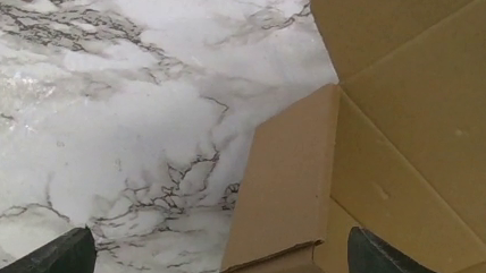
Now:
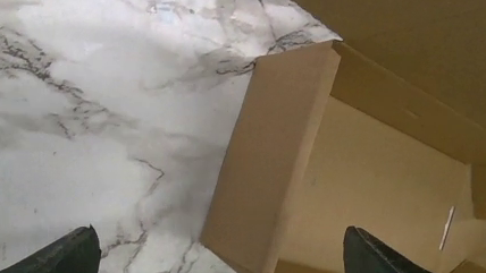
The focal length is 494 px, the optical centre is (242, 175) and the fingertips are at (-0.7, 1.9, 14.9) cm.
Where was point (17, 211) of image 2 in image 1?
[126, 136]
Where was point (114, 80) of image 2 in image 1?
[185, 41]
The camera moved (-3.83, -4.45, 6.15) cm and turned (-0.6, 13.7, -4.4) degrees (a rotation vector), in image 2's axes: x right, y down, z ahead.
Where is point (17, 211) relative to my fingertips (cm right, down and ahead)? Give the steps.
Match in image 1: (126, 136)
Lens distortion: small
Without the rotation = (126, 136) rotated by (0.6, -13.7, 4.4) degrees = (-5, 113)
Parallax in y = 113 - 211 = -98 px
Pixels from centre = 113 - 175 = -62 px
Depth = (focal length · move down - pixels from centre · move ahead) / parallax = (494 · (-4.45) - (-62) · 6.15) / (-98) = (-2198.3 - (-381.3)) / (-98) = -1817 / (-98) = 18.5 cm
Right of the camera = (x - centre x) · depth / focal length = (17 - 242) · 18.5 / 494 = -8.4 cm
Down from the camera = (y - centre y) · depth / focal length = (211 - 175) · 18.5 / 494 = 1.3 cm
From the fingertips = (right, down, depth) - fingertips = (-8.4, 1.3, 18.5) - (-0.7, 1.9, 14.9) = (-7.7, -0.6, 3.6) cm
Would closing now pinch that exact spot? no
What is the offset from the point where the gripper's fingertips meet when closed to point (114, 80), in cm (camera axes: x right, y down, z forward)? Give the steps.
Match in image 1: (185, 41)
Lens distortion: small
Without the rotation = (185, 41) rotated by (0.6, -13.7, 4.4) degrees = (71, 19)
Parallax in y = 19 - 80 = -61 px
Pixels from centre = 19 - 175 = -156 px
Depth = (focal length · move down - pixels from centre · move ahead) / parallax = (494 · (-4.45) - (-156) · 6.15) / (-61) = (-2198.3 - (-959.4)) / (-61) = -1238.9 / (-61) = 20.3 cm
Right of the camera = (x - centre x) · depth / focal length = (114 - 242) · 20.3 / 494 = -5.3 cm
Down from the camera = (y - centre y) · depth / focal length = (80 - 175) · 20.3 / 494 = -3.9 cm
From the fingertips = (right, down, depth) - fingertips = (-5.3, -3.9, 20.3) - (-0.7, 1.9, 14.9) = (-4.6, -5.8, 5.4) cm
Would closing now pinch that exact spot? no
